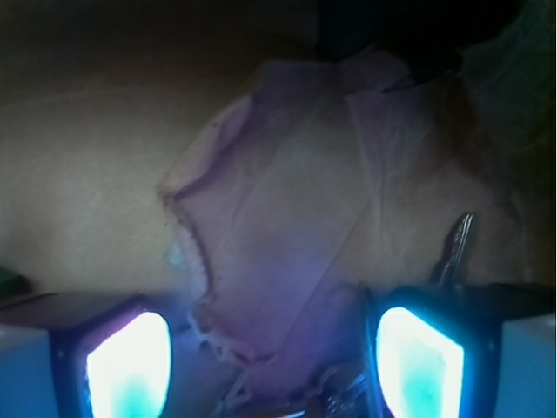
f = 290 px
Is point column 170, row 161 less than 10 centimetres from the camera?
Yes
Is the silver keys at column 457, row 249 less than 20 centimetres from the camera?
Yes
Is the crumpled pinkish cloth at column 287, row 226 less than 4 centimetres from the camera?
No
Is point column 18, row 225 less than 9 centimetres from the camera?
Yes
